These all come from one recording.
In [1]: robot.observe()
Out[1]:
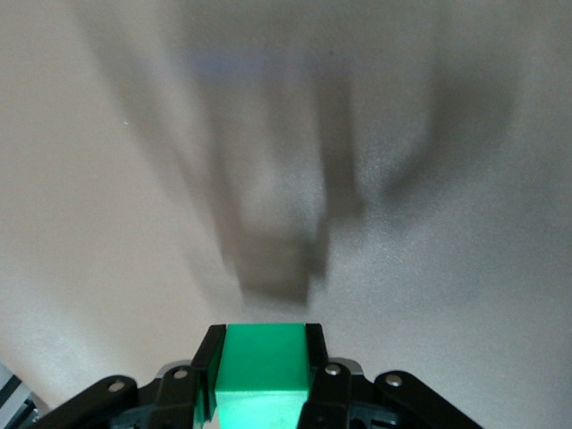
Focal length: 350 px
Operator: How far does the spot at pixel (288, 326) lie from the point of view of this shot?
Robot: 15.1 centimeters.
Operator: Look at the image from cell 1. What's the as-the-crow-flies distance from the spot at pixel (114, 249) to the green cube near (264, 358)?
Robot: 9.5 centimeters.
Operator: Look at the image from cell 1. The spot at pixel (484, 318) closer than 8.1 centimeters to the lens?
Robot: No.
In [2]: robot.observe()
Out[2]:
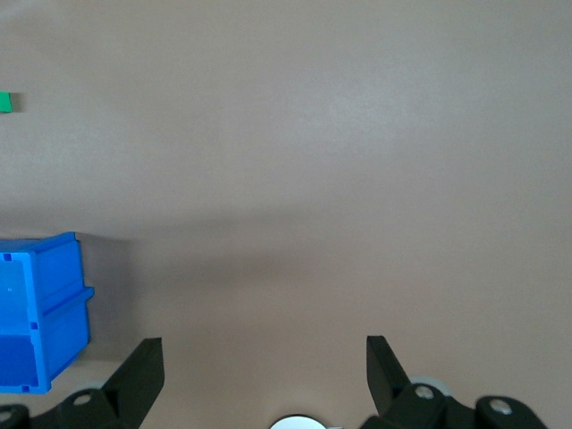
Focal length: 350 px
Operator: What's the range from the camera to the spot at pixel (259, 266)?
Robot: 68.0 centimeters.
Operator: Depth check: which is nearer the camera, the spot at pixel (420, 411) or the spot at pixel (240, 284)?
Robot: The spot at pixel (420, 411).
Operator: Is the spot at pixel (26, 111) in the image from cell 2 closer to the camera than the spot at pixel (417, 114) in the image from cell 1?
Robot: No.
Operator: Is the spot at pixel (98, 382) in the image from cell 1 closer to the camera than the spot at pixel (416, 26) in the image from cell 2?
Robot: Yes.
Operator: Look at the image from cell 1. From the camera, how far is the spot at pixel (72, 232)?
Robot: 17.1 centimeters.
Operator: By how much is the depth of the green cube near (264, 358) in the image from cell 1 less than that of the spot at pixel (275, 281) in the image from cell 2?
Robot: 54.8 centimeters.
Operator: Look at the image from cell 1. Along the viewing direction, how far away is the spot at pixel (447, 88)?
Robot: 10.8 centimeters.
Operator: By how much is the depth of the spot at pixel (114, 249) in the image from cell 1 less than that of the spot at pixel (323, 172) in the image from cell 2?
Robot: 46.7 centimeters.
